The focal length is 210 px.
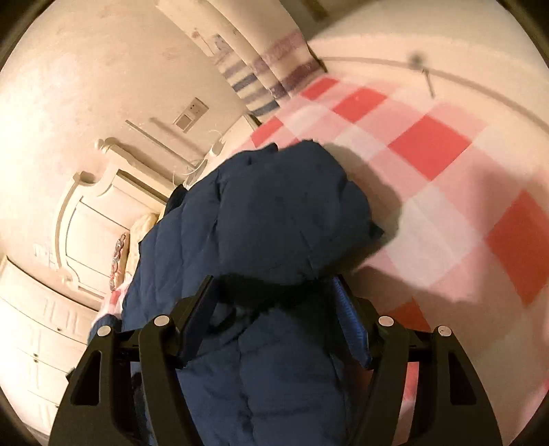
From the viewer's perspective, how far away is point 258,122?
2.574ft

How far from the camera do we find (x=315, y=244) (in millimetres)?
123

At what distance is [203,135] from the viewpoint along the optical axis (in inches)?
34.84

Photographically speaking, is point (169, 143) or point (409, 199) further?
point (169, 143)

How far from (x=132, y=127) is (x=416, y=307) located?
3.579 ft

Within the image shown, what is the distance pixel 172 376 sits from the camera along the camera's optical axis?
48mm

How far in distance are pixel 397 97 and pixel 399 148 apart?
0.080 metres

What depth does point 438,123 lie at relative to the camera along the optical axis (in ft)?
0.414

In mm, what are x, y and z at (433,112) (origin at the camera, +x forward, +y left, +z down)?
(132, -143, -104)

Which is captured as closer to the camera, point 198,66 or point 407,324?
point 407,324

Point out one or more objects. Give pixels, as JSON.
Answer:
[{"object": "sleeve", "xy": [284, 208]}]

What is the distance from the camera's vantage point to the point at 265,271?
12.6 centimetres

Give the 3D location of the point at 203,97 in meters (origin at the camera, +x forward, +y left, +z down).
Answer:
(0.764, 0.319, -0.565)

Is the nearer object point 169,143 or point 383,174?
point 383,174

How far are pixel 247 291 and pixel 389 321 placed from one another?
0.085 m

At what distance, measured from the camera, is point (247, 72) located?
19.90 inches

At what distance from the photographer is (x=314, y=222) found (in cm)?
12.9

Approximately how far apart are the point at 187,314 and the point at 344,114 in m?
0.239
